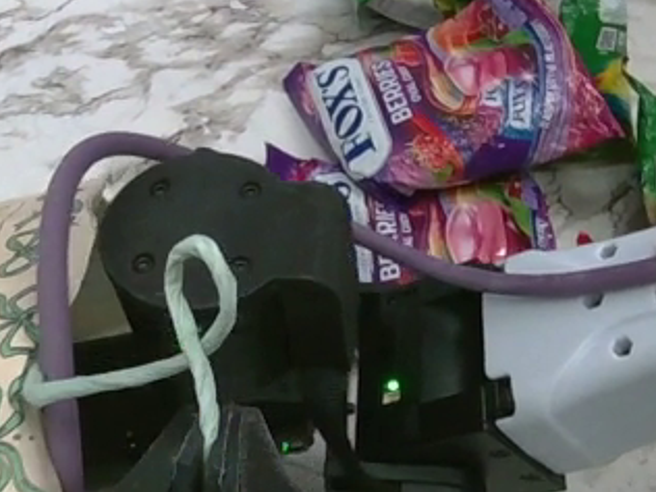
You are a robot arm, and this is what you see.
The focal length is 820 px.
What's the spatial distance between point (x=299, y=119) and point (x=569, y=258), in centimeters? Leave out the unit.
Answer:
28.1
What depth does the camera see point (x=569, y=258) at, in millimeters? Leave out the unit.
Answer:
259
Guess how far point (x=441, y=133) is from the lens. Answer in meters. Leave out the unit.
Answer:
0.433
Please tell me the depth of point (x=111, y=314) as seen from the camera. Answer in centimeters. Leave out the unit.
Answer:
21.5
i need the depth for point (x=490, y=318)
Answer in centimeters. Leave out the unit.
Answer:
26.3
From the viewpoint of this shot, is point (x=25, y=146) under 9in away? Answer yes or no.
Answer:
no
